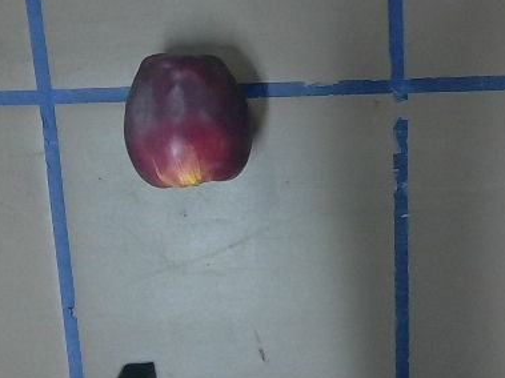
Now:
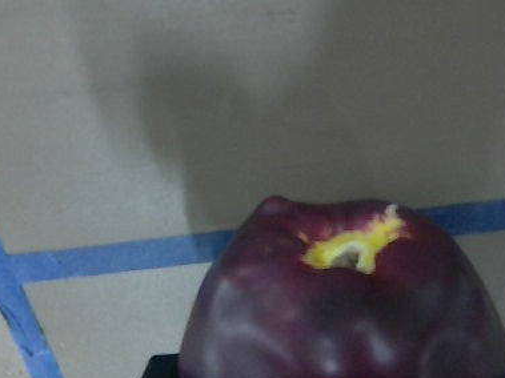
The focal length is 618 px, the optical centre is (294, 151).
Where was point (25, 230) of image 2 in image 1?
[62, 78]
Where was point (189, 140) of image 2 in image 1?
[134, 44]
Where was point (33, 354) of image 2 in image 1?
[49, 143]
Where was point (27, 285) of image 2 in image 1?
[56, 105]
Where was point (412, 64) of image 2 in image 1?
[217, 22]
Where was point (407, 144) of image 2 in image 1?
[215, 54]
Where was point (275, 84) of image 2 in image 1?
[168, 24]
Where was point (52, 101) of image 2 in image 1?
[86, 22]
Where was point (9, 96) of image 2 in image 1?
[71, 18]
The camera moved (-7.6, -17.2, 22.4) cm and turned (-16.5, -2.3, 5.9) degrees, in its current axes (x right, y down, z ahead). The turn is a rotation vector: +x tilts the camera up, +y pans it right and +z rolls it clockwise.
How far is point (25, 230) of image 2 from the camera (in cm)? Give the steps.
In image 1: (62, 78)
Lens distortion: small
Corrected for the turn = (62, 78) rotated by (16.5, 2.3, -5.9) degrees = (58, -86)
Shift in y = -86 - 230 = -316 px
Pixels from centre = -86 - 151 = -237 px
Depth = (focal length * move down - pixels from centre * move ahead) / shift = (618 * (-17.2) - (-237) * 22.4) / (-316) = (-10629.6 - (-5308.8)) / (-316) = -5320.8 / (-316) = 16.8 cm
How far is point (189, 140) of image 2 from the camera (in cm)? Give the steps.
In image 1: (134, 44)
Lens distortion: small
Corrected for the turn = (134, 44) rotated by (16.5, 2.3, -5.9) degrees = (126, -134)
Shift in y = -134 - 140 = -274 px
Pixels from centre = -134 - 151 = -285 px
Depth = (focal length * move down - pixels from centre * move ahead) / shift = (618 * (-17.2) - (-285) * 22.4) / (-274) = (-10629.6 - (-6384)) / (-274) = -4245.6 / (-274) = 15.5 cm
